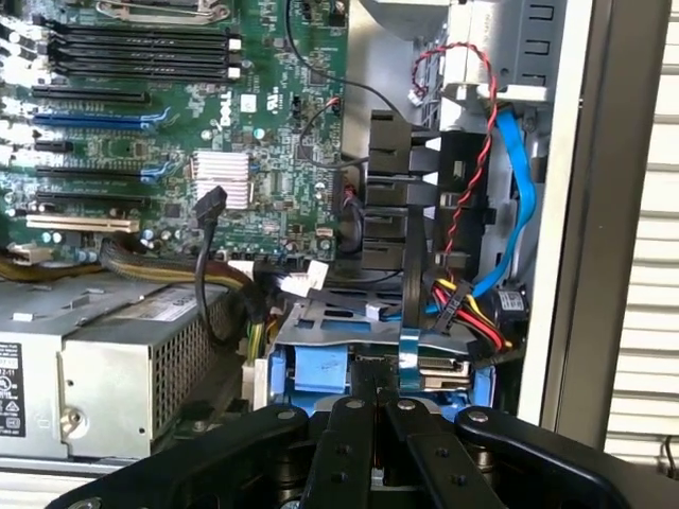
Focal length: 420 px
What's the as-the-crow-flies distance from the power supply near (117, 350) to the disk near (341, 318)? 12.6 centimeters.
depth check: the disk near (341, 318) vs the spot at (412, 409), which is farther The disk near (341, 318).
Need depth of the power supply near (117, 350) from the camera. 20.7 centimeters.
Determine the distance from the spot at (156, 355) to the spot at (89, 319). 5.0 centimeters.
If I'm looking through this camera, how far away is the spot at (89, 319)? 23.2 centimeters.
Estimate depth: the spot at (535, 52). 24.2 centimeters.
